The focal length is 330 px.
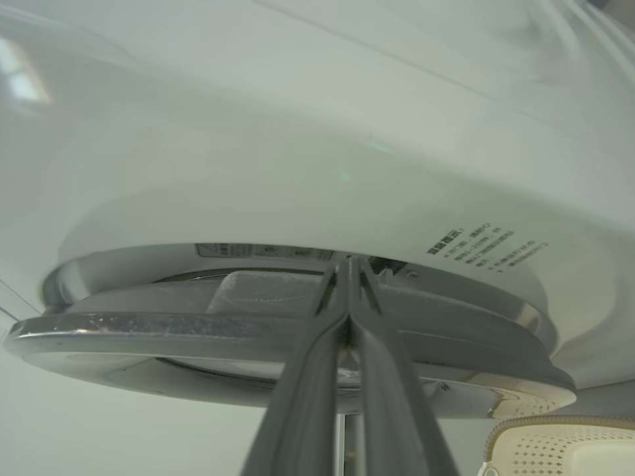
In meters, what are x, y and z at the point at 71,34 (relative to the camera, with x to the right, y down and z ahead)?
(-0.072, -0.060, 0.101)

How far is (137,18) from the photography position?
10.9 cm

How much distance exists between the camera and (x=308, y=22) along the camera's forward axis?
13.8 cm

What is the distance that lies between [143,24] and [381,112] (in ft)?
0.276

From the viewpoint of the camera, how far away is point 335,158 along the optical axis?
0.417 ft

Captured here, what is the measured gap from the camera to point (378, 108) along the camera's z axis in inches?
5.14

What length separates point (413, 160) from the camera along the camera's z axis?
0.417ft

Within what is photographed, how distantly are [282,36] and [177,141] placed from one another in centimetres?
5.5

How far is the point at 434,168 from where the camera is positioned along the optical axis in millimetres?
127

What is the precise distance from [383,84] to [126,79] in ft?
0.305

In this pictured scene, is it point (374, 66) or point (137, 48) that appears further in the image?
point (374, 66)

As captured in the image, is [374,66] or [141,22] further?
[374,66]

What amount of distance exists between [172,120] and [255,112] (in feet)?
0.094

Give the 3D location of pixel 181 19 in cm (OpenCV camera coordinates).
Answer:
(-4.4, -7.1, 11.3)

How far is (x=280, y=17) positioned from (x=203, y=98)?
0.168 feet

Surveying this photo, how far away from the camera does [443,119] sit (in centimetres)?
14.0

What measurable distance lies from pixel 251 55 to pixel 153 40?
0.030 metres

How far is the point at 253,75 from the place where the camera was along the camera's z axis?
11.2 centimetres

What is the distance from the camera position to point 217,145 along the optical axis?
0.406ft

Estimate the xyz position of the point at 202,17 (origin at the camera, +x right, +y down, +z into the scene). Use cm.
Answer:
(-3.9, -7.4, 11.7)
